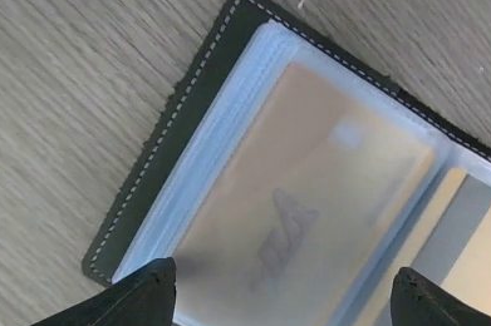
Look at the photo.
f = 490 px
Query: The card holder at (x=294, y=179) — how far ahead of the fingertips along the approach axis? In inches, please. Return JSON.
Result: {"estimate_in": 1.0}
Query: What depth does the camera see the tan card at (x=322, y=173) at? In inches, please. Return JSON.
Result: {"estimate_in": 6.0}
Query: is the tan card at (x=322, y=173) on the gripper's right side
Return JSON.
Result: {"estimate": true}
